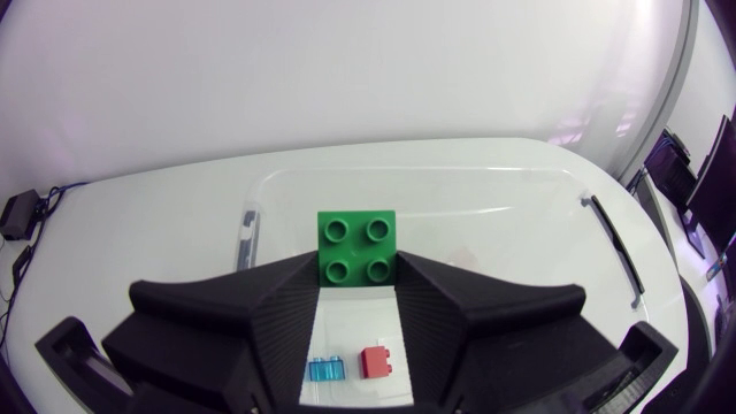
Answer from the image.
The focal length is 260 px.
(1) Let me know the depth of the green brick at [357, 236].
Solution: Approximately 10.0 cm.
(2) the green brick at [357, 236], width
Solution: Approximately 3.0 cm.
